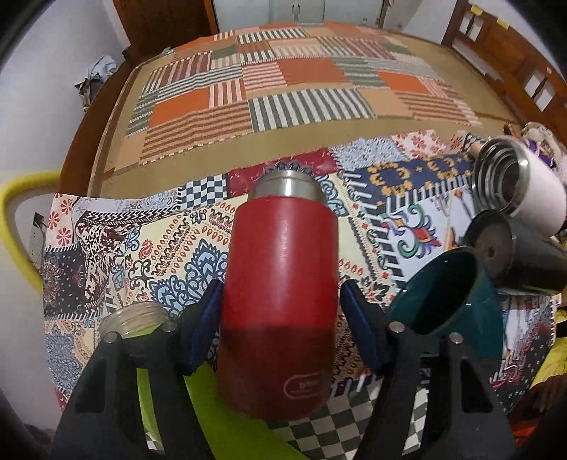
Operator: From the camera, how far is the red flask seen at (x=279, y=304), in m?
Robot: About 0.088 m.
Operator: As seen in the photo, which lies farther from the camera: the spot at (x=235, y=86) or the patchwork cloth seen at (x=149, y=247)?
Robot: The spot at (x=235, y=86).
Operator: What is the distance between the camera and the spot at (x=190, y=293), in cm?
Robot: About 14.3 cm.
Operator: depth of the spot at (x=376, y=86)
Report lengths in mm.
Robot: About 490 mm.
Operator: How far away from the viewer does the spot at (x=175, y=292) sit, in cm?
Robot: About 14.3 cm.
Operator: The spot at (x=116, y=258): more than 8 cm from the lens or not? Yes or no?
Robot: Yes.
